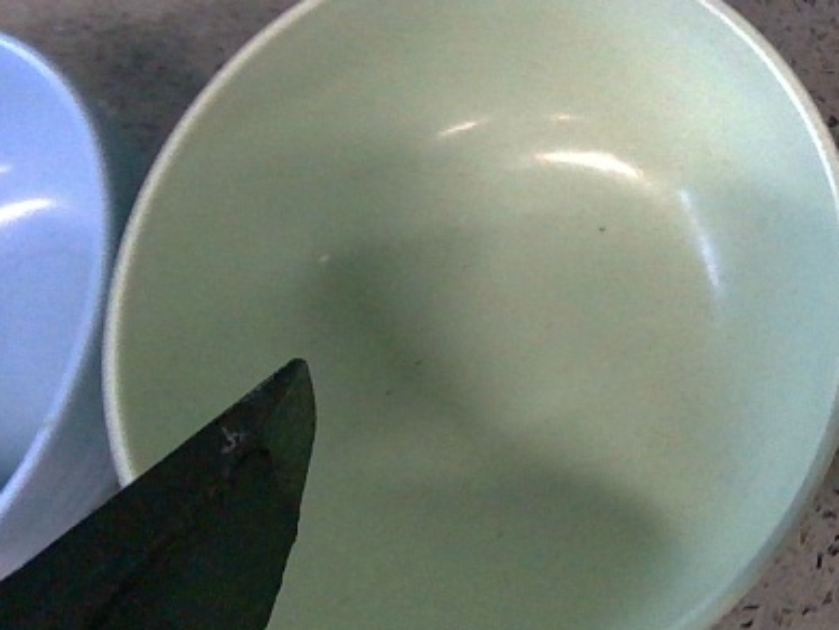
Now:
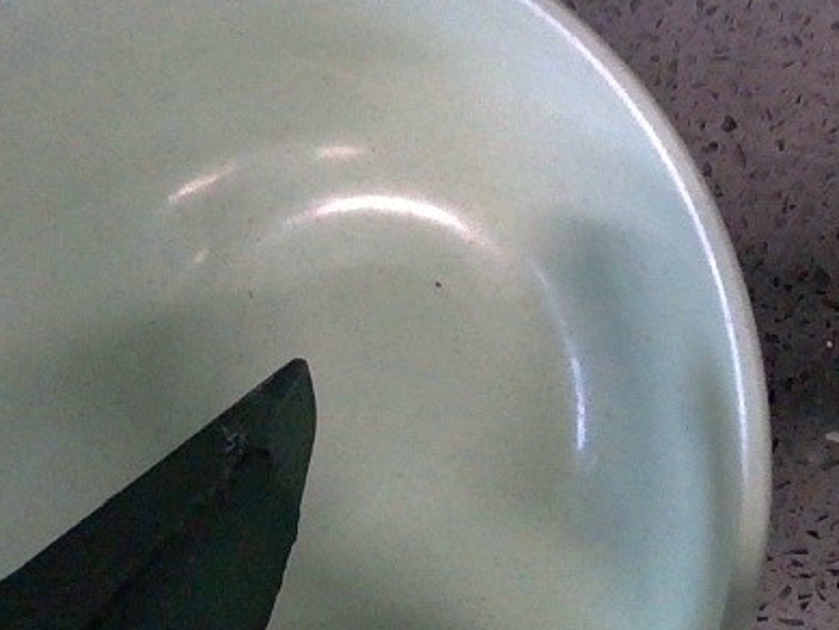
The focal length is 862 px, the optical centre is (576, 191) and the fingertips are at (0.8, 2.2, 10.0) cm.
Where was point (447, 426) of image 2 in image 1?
[604, 335]
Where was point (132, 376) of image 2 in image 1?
[367, 285]
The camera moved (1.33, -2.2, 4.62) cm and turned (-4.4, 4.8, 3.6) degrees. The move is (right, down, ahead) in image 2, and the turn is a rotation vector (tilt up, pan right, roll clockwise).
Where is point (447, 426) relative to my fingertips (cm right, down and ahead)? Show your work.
Same point in image 1: (604, 335)
Lens distortion: small
Without the rotation = (604, 335) rotated by (4.4, -4.8, -3.6) degrees = (539, 268)
Parallax in y = 268 - 426 = -158 px
Pixels from centre = 268 - 191 = 77 px
Depth = (focal length * move down - pixels from centre * move ahead) / parallax = (862 * (-2.2) - 77 * 4.62) / (-158) = (-1896.4 - 355.74) / (-158) = -2252.14 / (-158) = 14.3 cm
Right of the camera = (x - centre x) * depth / focal length = (447 - 576) * 14.3 / 862 = -2.1 cm
Down from the camera = (y - centre y) * depth / focal length = (426 - 191) * 14.3 / 862 = 3.9 cm
From the fingertips = (right, down, depth) - fingertips = (-2.1, 3.9, 14.3) - (0.8, 2.2, 10.0) = (-2.9, 1.7, 4.3) cm
Between the fingers? no
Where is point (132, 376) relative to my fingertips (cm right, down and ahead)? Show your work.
Same point in image 1: (367, 285)
Lens distortion: small
Without the rotation = (367, 285) rotated by (4.4, -4.8, -3.6) degrees = (295, 235)
Parallax in x = 295 - 132 = 163 px
Pixels from centre = 295 - 576 = -281 px
Depth = (focal length * move right - pixels from centre * move ahead) / parallax = (862 * 1.33 - (-281) * 4.62) / 163 = (1146.46 - (-1298.22)) / 163 = 2444.68 / 163 = 15.0 cm
Right of the camera = (x - centre x) * depth / focal length = (132 - 576) * 15.0 / 862 = -7.7 cm
Down from the camera = (y - centre y) * depth / focal length = (376 - 191) * 15.0 / 862 = 3.2 cm
From the fingertips = (right, down, depth) - fingertips = (-7.7, 3.2, 15.0) - (0.8, 2.2, 10.0) = (-8.5, 1.0, 5.0) cm
Between the fingers? no
